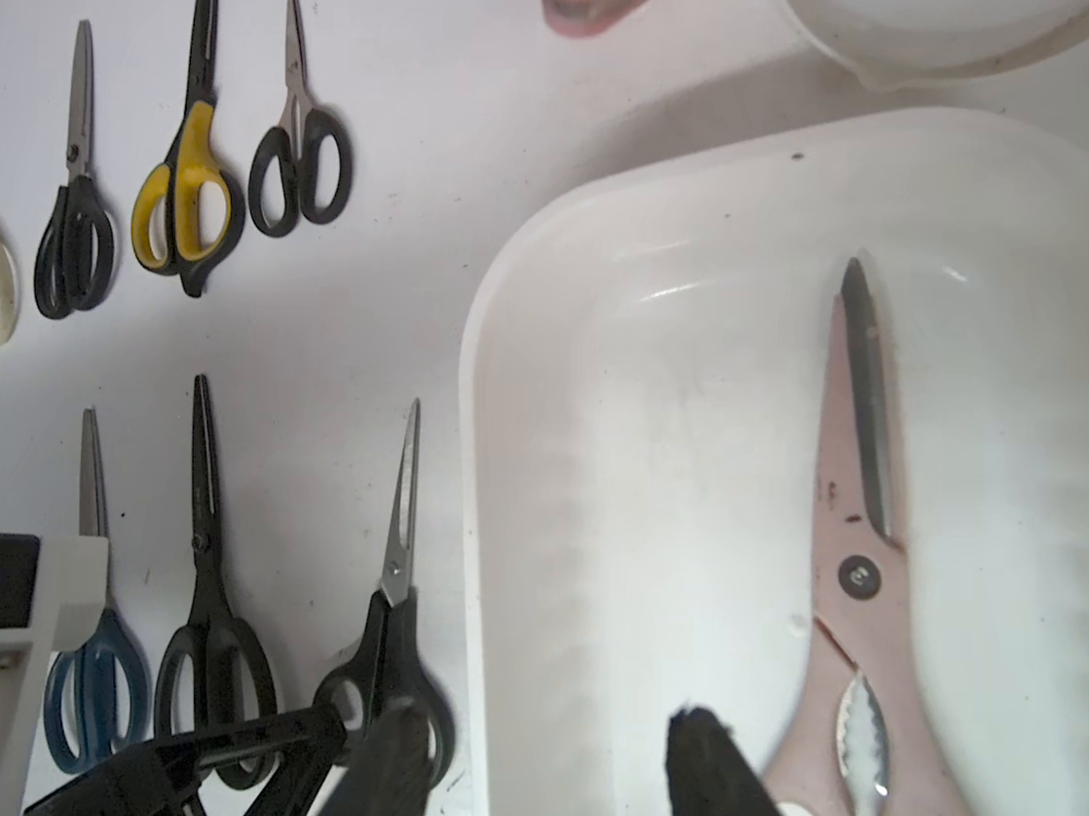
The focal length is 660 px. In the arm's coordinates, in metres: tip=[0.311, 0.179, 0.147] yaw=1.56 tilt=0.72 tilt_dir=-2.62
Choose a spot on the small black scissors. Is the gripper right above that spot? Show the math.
Small black scissors: pixel (306, 127)
Going straight down, the gripper lands at: (700, 589)
Gap right in the image: about -0.172 m
Gap up in the image: about 0.181 m
Image right, in the arm's axes = (cos(yaw), sin(yaw)) = (cos(1.56), sin(1.56)) = (0.011, 1.000)
Image up, in the arm's axes = (-sin(yaw), cos(yaw)) = (-1.000, 0.011)
Move = gap right * image right + gap up * image up = -0.172 * (0.011, 1.000) + 0.181 * (-1.000, 0.011) = (-0.183, -0.170) m
Goal = tip + move = (0.311, 0.179) + (-0.183, -0.170) = (0.128, 0.009) m
Distance to move = sqrt((-0.183)^2 + (-0.170)^2) = 0.250 m
Lined up (within 0.02 m)? 0.250 >= 0.02, so no
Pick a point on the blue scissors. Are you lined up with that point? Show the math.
Blue scissors: pixel (85, 735)
Going straight down, the gripper lands at: (700, 589)
Gap right in the image: about -0.296 m
Gap up in the image: about -0.086 m
Image right, in the arm's axes = (cos(yaw), sin(yaw)) = (cos(1.56), sin(1.56)) = (0.011, 1.000)
Image up, in the arm's axes = (-sin(yaw), cos(yaw)) = (-1.000, 0.011)
Move = gap right * image right + gap up * image up = -0.296 * (0.011, 1.000) + (-0.086) * (-1.000, 0.011) = (0.083, -0.297) m
Goal = tip + move = (0.311, 0.179) + (0.083, -0.297) = (0.394, -0.118) m
Distance to move = sqrt(0.083^2 + (-0.297)^2) = 0.308 m
Lined up (within 0.02 m)? 0.308 >= 0.02, so no
